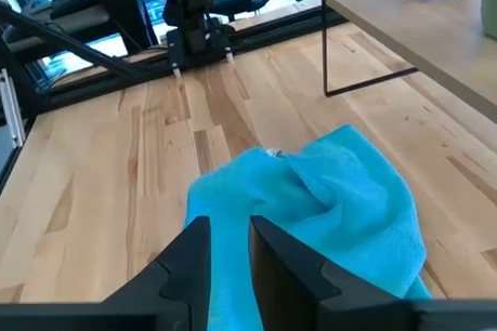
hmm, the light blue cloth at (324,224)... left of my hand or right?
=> Easy: right.
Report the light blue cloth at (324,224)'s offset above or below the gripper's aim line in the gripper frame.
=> Shift 10.1 cm down.
